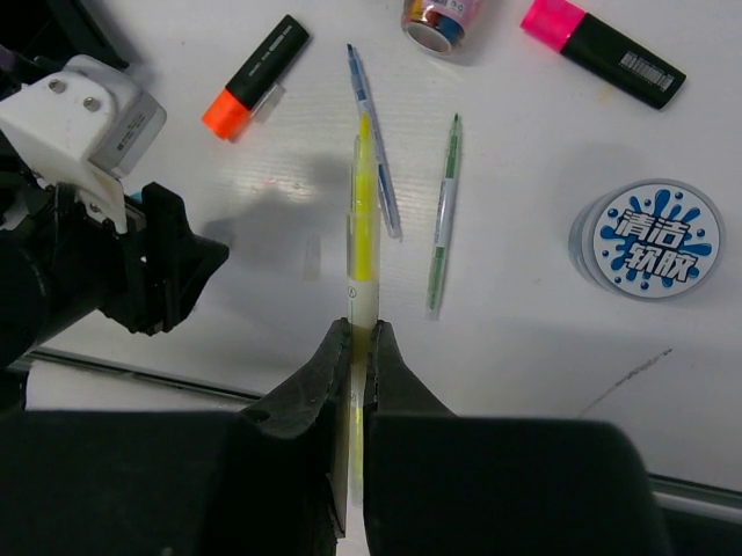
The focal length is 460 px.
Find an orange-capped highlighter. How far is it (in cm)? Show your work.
Location: (256, 77)
Edge pixels: (214, 132), (297, 23)
Size in pixels = √((297 − 214)² + (132 − 23)²) = 137 px
True size ≈ 10.3 cm
Distance from the camera = focal length × true size ÷ size in pixels = 460 × 10.3 ÷ 137 = 34.6 cm
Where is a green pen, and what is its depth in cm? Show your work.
Location: (442, 214)
Edge pixels: (432, 318), (458, 114)
Size in pixels = √((458 − 432)² + (318 − 114)²) = 206 px
True size ≈ 14.5 cm
Distance from the camera = focal length × true size ÷ size in pixels = 460 × 14.5 ÷ 206 = 32.4 cm
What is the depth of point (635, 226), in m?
0.231
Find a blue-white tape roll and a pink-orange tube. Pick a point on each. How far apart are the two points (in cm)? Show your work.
Blue-white tape roll: at (655, 238), depth ≈ 22.9 cm
Pink-orange tube: at (441, 21), depth ≈ 27.6 cm
Difference in the image plane ≈ 17.1 cm
Depth difference = 27.6 − 22.9 = 4.7 cm
Total distance = √(difference in the image plane² + depth difference²) = √(17.1² + 4.7²) = 17.7 cm
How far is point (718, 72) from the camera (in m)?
0.276
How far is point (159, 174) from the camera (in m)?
0.384
